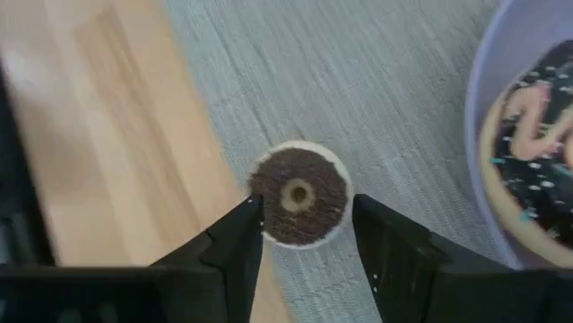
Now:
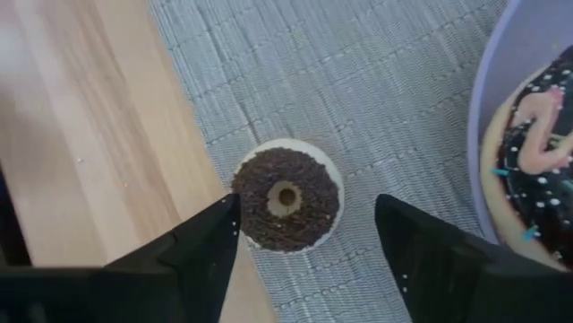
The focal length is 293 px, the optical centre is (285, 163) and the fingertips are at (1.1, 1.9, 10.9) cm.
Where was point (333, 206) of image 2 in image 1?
[342, 200]
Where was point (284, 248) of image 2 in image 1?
[297, 240]
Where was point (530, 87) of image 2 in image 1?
[519, 83]
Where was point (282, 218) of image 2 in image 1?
[295, 212]
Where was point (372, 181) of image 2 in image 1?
[378, 178]
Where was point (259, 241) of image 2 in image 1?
[274, 235]
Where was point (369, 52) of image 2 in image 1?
[372, 61]
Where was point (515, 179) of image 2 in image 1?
[509, 166]
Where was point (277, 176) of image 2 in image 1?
[289, 173]
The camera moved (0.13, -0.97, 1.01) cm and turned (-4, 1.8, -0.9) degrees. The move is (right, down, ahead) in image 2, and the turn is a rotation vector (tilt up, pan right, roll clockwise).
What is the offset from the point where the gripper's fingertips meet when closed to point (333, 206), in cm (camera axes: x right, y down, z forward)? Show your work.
Match in image 1: (342, 200)
Lens distortion: small
Without the rotation = (342, 200) rotated by (4, -1.8, 0.9) degrees = (332, 180)
Disparity in y = 180 - 206 = -26 px
Pixels from centre = 180 - 163 = 17 px
Depth = (focal length * move down - pixels from centre * move ahead) / disparity = (293 * (-0.97) - 17 * 1.01) / (-26) = (-284.21 - 17.17) / (-26) = -301.38 / (-26) = 11.6 cm
Right of the camera = (x - centre x) * depth / focal length = (333 - 285) * 11.6 / 293 = 1.9 cm
Down from the camera = (y - centre y) * depth / focal length = (206 - 163) * 11.6 / 293 = 1.7 cm
Offset = (right, down, depth) - fingertips = (1.9, 1.7, 11.6) - (1.1, 1.9, 10.9) = (0.8, -0.2, 0.7) cm
Would closing now pinch that exact spot? maybe
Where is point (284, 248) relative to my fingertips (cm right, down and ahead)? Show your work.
Match in image 1: (297, 240)
Lens distortion: small
Without the rotation = (297, 240) rotated by (4, -1.8, 0.9) degrees = (287, 219)
Disparity in y = 219 - 248 = -29 px
Pixels from centre = 219 - 163 = 56 px
Depth = (focal length * move down - pixels from centre * move ahead) / disparity = (293 * (-0.97) - 56 * 1.01) / (-29) = (-284.21 - 56.56) / (-29) = -340.77 / (-29) = 11.8 cm
Right of the camera = (x - centre x) * depth / focal length = (284 - 285) * 11.8 / 293 = 0.0 cm
Down from the camera = (y - centre y) * depth / focal length = (248 - 163) * 11.8 / 293 = 3.4 cm
Offset = (right, down, depth) - fingertips = (0.0, 3.4, 11.8) - (1.1, 1.9, 10.9) = (-1.1, 1.5, 0.9) cm
Would closing now pinch that exact spot? maybe
